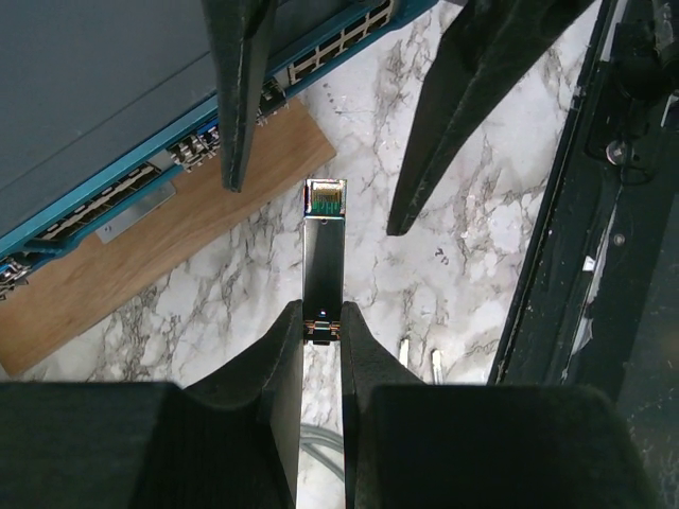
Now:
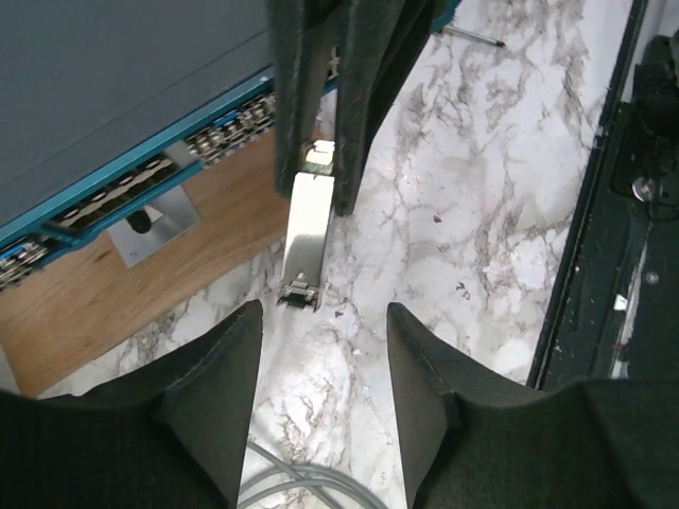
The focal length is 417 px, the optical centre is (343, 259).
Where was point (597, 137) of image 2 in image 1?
[575, 97]
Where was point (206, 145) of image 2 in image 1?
[189, 153]
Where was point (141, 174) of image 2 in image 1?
[122, 183]
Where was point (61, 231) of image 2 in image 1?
[43, 245]
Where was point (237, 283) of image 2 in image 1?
[218, 255]
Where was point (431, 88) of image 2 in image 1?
[409, 46]
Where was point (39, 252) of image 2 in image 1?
[23, 270]
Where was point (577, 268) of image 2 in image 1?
[550, 232]
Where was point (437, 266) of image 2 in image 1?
[417, 233]
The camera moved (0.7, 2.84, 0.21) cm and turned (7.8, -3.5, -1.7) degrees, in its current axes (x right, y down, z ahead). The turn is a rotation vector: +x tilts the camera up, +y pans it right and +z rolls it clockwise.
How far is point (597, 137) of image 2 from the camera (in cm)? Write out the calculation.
Match in image 1: (575, 97)
Lens distortion: small
With the camera's turn undone = (575, 97) rotated by (-7.8, 3.5, 1.7) degrees = (603, 162)
Shift in y = 162 - 137 = 25 px
Pixels from centre = 162 - 259 = -97 px
Depth = (focal length * move down - pixels from centre * move ahead) / shift = (417 * 2.84 - (-97) * 0.21) / 25 = (1184.28 - (-20.37)) / 25 = 1204.65 / 25 = 48.2 cm
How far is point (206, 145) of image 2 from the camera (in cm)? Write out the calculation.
Match in image 1: (189, 153)
Lens distortion: small
With the camera's turn undone = (189, 153) rotated by (-7.8, 3.5, 1.7) degrees = (223, 209)
Shift in y = 209 - 145 = 64 px
Pixels from centre = 209 - 259 = -50 px
Depth = (focal length * move down - pixels from centre * move ahead) / shift = (417 * 2.84 - (-50) * 0.21) / 64 = (1184.28 - (-10.5)) / 64 = 1194.78 / 64 = 18.7 cm
